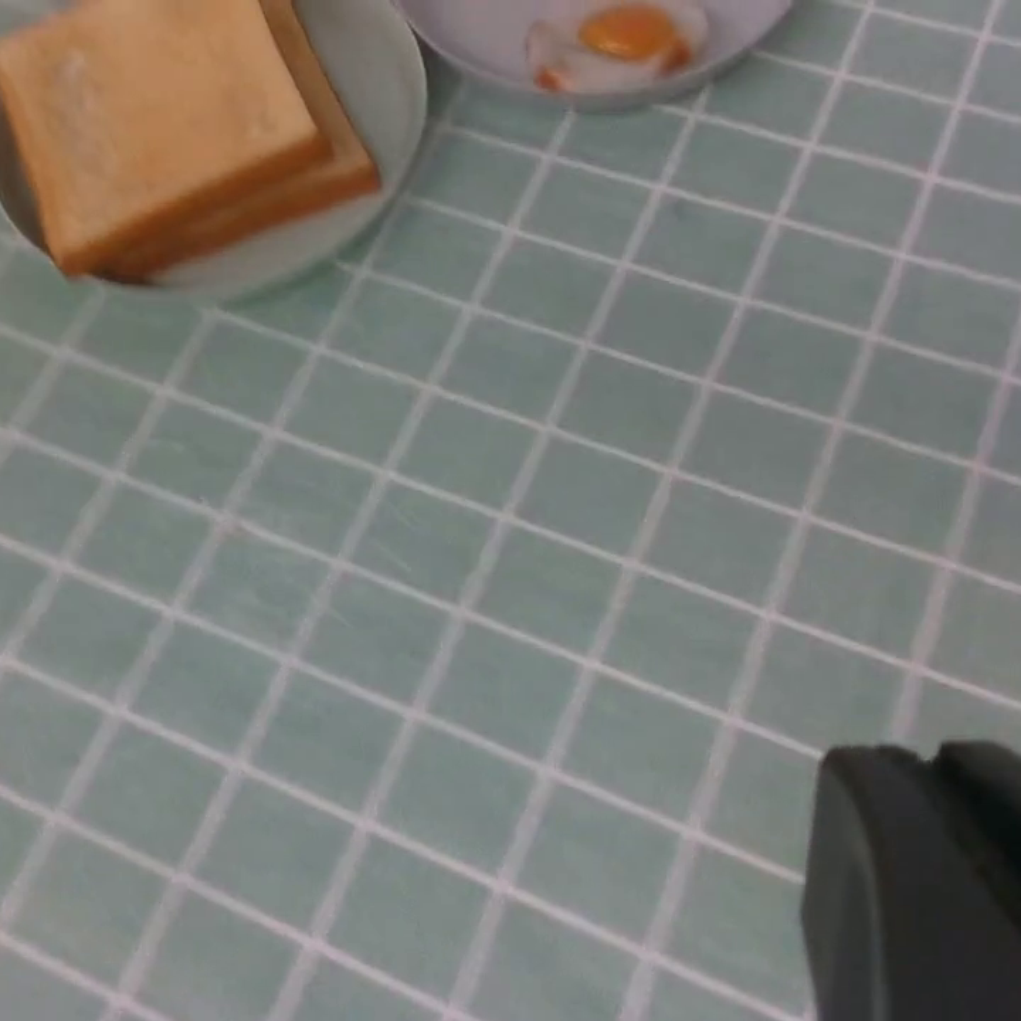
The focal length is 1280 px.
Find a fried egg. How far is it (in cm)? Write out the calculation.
Location: (610, 44)
Endpoints: (525, 46), (702, 46)
Span in pixels = 702 - 525 = 177 px
Real span ≈ 7.4 cm
Distance = focal length · real span / span in pixels = 1280 · 7.4 / 177 = 53.5 cm
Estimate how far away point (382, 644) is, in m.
0.45
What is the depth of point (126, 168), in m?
0.51
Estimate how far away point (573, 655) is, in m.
0.44
